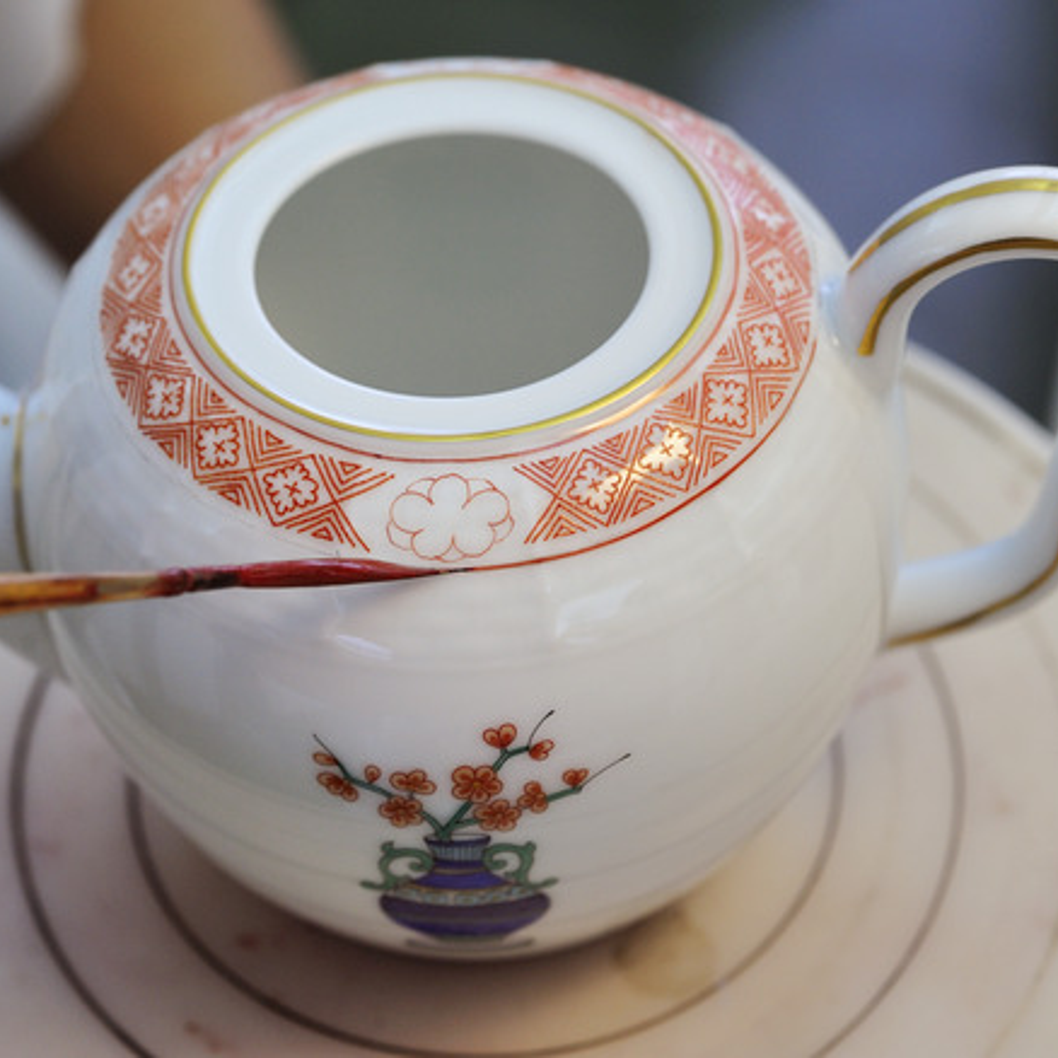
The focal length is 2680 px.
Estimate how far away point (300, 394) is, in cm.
35.1
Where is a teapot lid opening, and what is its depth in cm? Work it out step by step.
Pixel: (450, 262)
Opposite edges: (179, 276), (721, 247)
Size in the image = √((721 − 179)² + (276 − 247)²) = 543 px
Actual size ≈ 8.0 cm
Depth = focal length × actual size / size in the image = 2680 × 8.0 / 543 = 39.5 cm
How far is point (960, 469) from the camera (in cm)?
48.4
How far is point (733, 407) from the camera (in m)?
0.350
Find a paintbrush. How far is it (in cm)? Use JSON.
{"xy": [78, 588], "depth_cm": 33.0}
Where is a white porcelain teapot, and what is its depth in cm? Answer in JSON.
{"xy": [469, 436], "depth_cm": 34.3}
